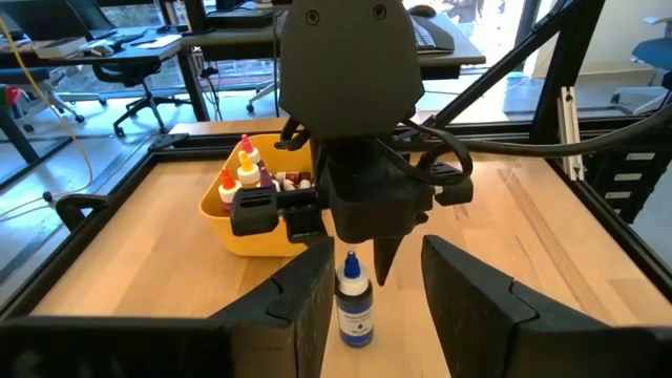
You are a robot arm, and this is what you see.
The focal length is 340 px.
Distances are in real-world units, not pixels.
d(the spot at pixel (193, 315), the spot at pixel (8, 120)): 2934 mm
d(the spot at pixel (152, 15), the spot at pixel (7, 162)): 1582 mm
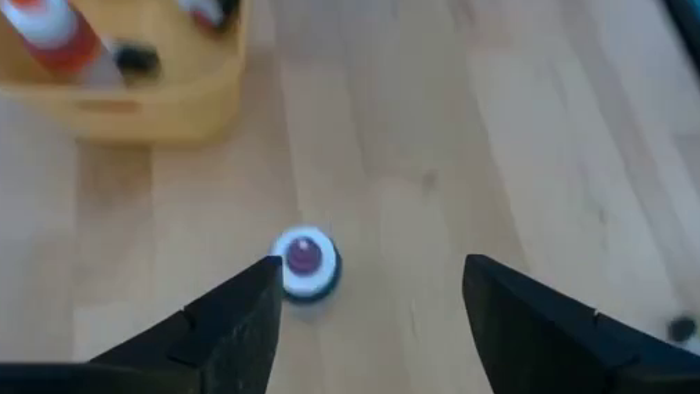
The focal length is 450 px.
d(the spot at pixel (497, 191), the spot at pixel (296, 32)): 183 mm
d(the spot at pixel (390, 275), the spot at pixel (323, 118)): 116 mm
